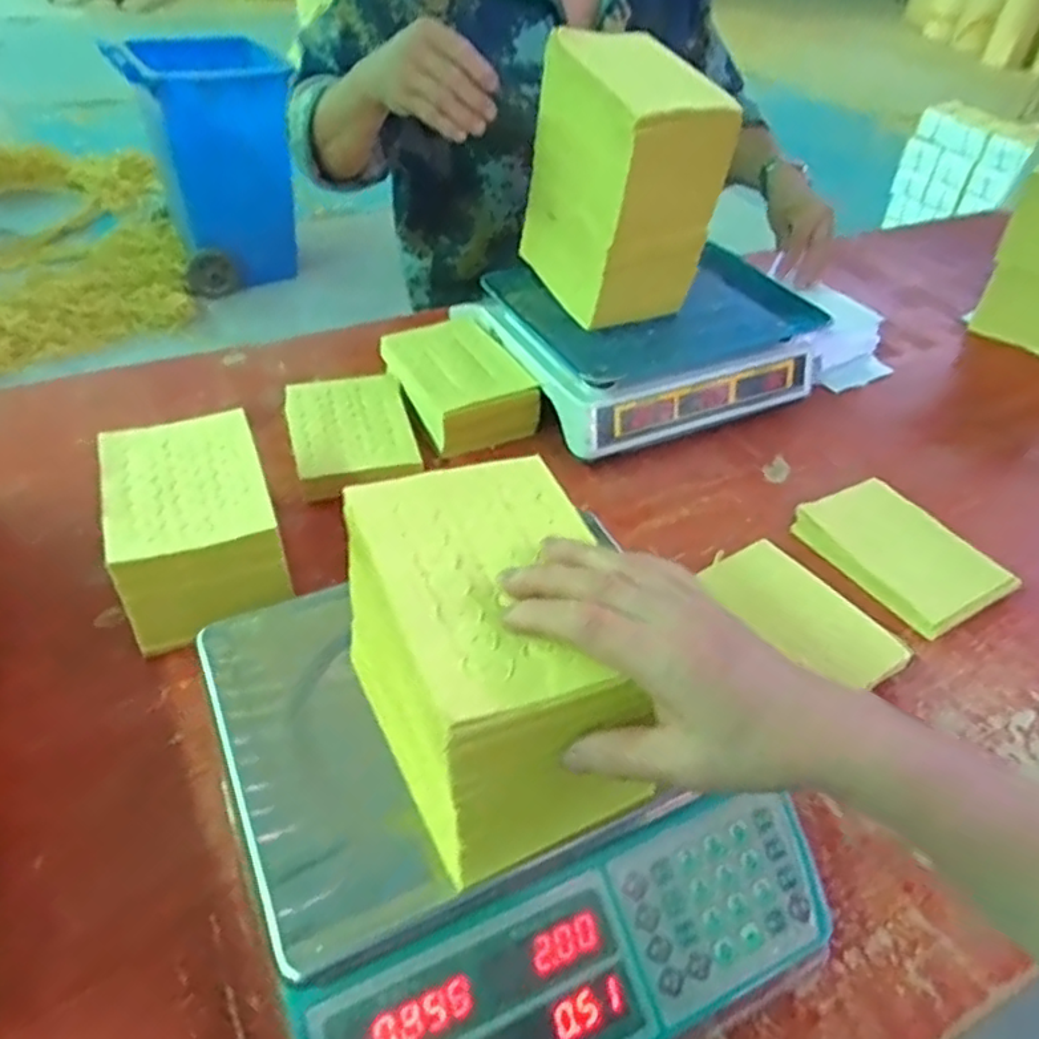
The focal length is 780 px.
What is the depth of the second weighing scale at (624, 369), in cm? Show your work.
Opposite edges: (505, 347), (829, 316)
Actual size: about 37.3 cm
Size in the image = sqrt((829 - 505)^2 + (347 - 316)^2) = 325 px
Distance from the camera = focal length * actual size / size in the image = 780 * 37.3 / 325 = 89.5 cm
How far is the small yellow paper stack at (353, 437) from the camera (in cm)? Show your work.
Opposite edges: (291, 448), (410, 421)
Actual size: about 12.6 cm
Size in the image = sqrt((410 - 291)^2 + (448 - 421)^2) = 122 px
Distance from the camera = focal length * actual size / size in the image = 780 * 12.6 / 122 = 80.6 cm
